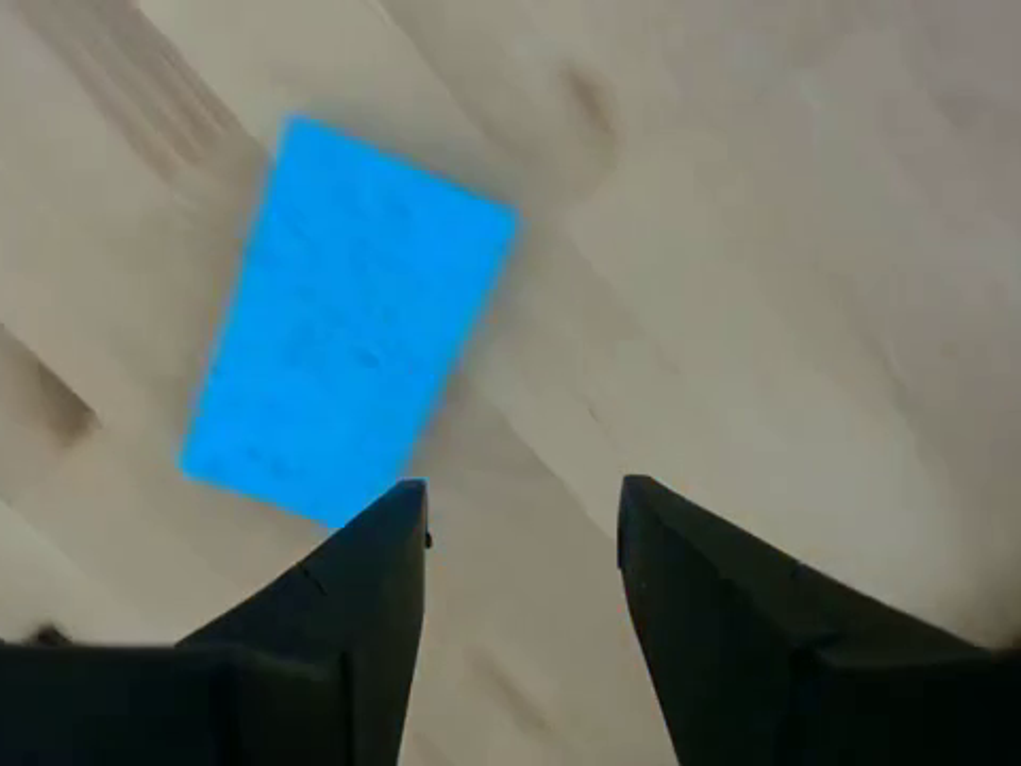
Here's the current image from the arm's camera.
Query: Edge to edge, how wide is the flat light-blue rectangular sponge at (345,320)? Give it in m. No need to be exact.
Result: 0.06
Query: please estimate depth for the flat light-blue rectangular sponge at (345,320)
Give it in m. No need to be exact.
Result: 0.18
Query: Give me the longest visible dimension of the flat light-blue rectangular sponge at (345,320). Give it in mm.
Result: 97
